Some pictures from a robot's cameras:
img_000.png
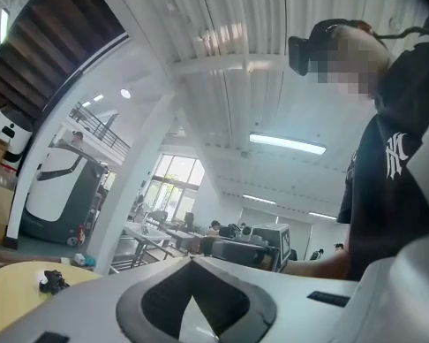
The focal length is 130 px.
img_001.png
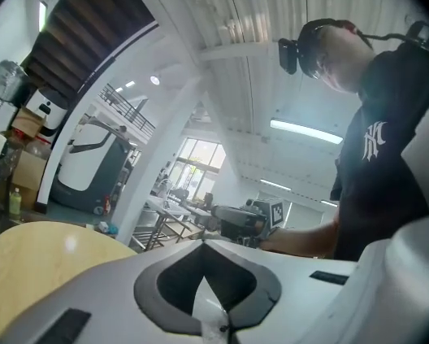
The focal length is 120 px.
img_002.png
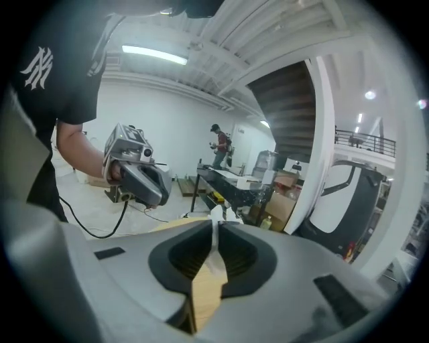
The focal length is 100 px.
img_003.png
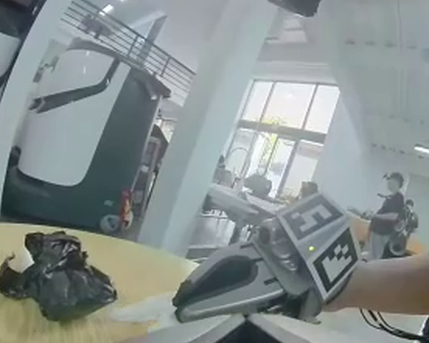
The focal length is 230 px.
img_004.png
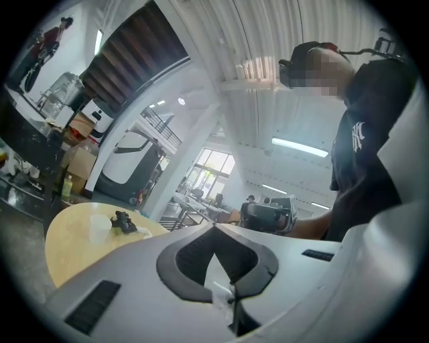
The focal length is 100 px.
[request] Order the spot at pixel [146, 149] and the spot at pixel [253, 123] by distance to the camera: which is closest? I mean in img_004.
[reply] The spot at pixel [146, 149]
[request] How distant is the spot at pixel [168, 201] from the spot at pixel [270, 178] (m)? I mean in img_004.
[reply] 4.37 m
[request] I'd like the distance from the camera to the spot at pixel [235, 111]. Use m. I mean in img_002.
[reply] 3.27 m
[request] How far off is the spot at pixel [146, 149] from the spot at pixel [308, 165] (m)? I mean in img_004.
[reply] 3.83 m
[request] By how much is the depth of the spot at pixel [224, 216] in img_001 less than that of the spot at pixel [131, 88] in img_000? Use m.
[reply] 4.33 m
